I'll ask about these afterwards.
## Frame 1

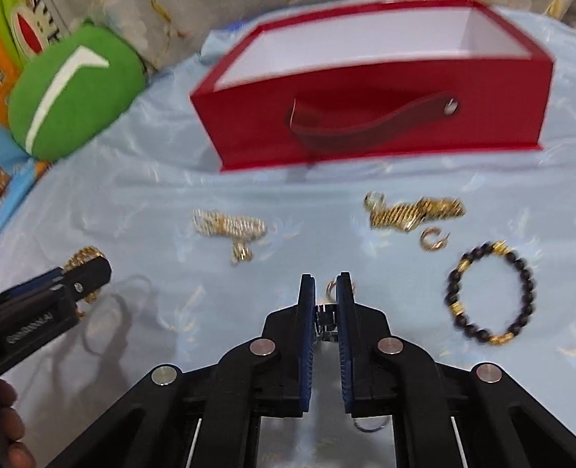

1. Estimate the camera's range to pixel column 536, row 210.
Along the camera's viewing axis, pixel column 536, row 210 is 18.4 centimetres out.
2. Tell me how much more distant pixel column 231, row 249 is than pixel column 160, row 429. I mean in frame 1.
Measured from the camera, pixel column 231, row 249 sits behind pixel column 160, row 429 by 20.1 centimetres.
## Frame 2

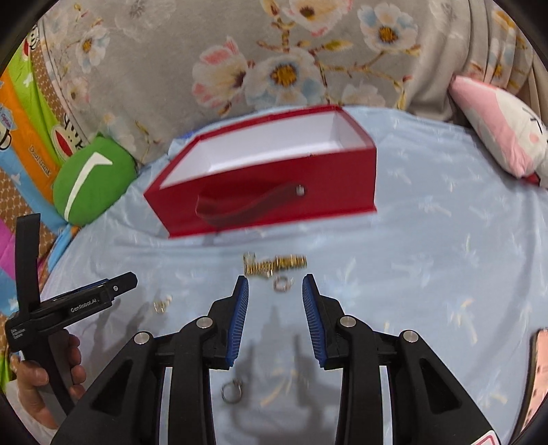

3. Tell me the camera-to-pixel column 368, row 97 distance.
The range from the camera to pixel column 368, row 97 is 47.2 centimetres.
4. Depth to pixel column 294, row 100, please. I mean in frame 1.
Along the camera's viewing axis, pixel column 294, row 100 is 24.7 centimetres out.
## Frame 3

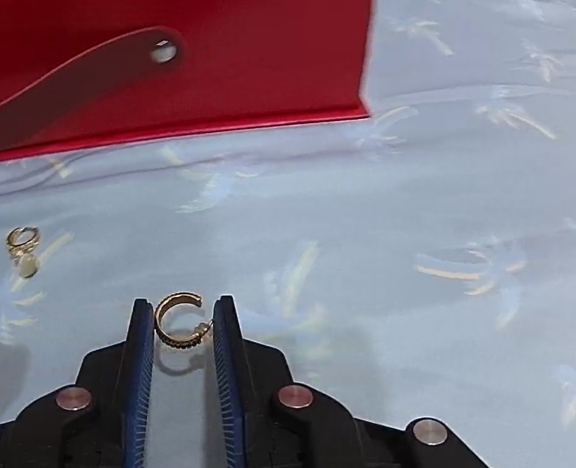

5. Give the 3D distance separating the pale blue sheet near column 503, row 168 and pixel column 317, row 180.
Measured point to point, the pale blue sheet near column 503, row 168 and pixel column 317, row 180 are 9.8 centimetres apart.
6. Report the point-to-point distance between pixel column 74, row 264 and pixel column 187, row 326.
The vector from pixel column 74, row 264 to pixel column 187, row 326 has a length of 5.4 centimetres.
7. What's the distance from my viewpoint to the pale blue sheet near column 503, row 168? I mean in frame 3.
The range from the camera to the pale blue sheet near column 503, row 168 is 20.3 centimetres.
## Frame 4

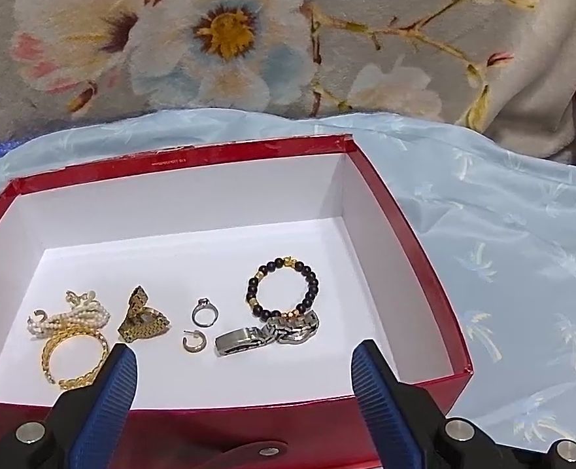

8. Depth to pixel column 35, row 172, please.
Pixel column 35, row 172 lies at roughly 44.0 centimetres from the camera.
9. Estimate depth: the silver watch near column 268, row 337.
In this image, the depth of the silver watch near column 268, row 337 is roughly 28.7 centimetres.
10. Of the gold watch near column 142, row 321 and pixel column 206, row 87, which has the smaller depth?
The nearer to the camera, of the gold watch near column 142, row 321 and pixel column 206, row 87, is the gold watch near column 142, row 321.
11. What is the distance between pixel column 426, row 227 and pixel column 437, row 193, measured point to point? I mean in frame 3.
Between pixel column 426, row 227 and pixel column 437, row 193, the distance is 2.1 centimetres.
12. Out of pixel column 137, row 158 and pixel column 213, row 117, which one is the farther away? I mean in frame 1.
For pixel column 137, row 158 versus pixel column 213, row 117, the deeper object is pixel column 137, row 158.
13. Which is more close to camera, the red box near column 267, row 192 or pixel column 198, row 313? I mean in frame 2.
In the depth comparison of the red box near column 267, row 192 and pixel column 198, row 313, the closer one is pixel column 198, row 313.
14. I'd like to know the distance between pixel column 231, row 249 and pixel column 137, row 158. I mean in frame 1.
From pixel column 231, row 249 to pixel column 137, row 158 it is 27.2 centimetres.
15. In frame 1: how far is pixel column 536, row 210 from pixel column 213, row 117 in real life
Going straight from pixel column 213, row 117 to pixel column 536, row 210 covers 28.7 centimetres.
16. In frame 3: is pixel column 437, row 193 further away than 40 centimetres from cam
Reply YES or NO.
NO
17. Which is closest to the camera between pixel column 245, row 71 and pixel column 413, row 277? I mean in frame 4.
Comparing pixel column 245, row 71 with pixel column 413, row 277, the nearer to the camera is pixel column 413, row 277.
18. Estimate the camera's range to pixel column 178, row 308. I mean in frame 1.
Pixel column 178, row 308 lies at roughly 22.8 centimetres from the camera.
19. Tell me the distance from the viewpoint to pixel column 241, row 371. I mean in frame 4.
The distance from the camera to pixel column 241, row 371 is 27.0 centimetres.
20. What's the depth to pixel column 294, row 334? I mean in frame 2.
Pixel column 294, row 334 sits 17.5 centimetres from the camera.
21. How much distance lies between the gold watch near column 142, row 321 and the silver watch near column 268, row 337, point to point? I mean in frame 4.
As the crow flies, the gold watch near column 142, row 321 to the silver watch near column 268, row 337 is 10.0 centimetres.
